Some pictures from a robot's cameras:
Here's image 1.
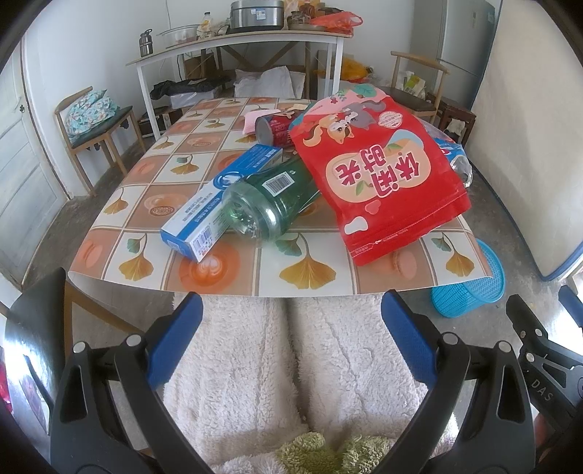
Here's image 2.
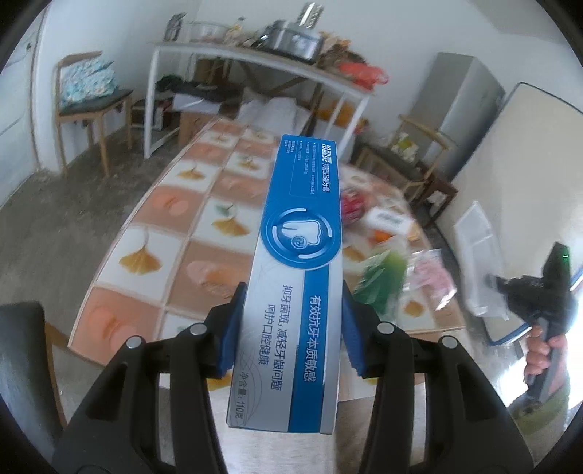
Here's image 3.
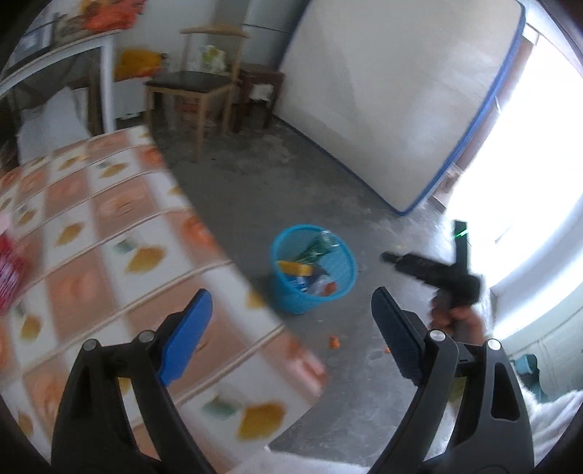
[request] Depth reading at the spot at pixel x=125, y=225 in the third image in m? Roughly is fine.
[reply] Close to 0.22 m.
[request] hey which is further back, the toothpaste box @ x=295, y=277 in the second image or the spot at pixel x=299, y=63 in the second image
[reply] The farther one is the spot at pixel x=299, y=63 in the second image.
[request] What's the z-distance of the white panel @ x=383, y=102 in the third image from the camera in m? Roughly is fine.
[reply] Its depth is about 1.09 m.
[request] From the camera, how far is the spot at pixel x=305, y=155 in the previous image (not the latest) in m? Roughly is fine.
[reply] Close to 0.17 m.
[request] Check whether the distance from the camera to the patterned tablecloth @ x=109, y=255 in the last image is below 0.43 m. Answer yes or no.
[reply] Yes
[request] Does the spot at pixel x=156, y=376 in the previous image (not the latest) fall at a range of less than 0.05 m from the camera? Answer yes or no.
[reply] No
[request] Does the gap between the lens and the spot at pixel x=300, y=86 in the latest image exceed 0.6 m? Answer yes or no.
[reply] Yes
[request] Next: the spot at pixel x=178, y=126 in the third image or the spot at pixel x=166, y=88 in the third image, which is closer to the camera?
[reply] The spot at pixel x=166, y=88 in the third image is nearer the lens.
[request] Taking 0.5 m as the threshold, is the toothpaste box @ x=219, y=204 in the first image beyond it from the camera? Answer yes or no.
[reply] No
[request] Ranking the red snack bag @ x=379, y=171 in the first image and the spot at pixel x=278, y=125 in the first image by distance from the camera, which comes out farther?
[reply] The more distant is the spot at pixel x=278, y=125 in the first image.
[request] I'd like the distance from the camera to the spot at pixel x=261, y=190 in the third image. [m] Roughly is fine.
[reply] Roughly 1.07 m from the viewpoint.
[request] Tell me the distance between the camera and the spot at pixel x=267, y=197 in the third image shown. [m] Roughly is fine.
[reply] Roughly 1.05 m.
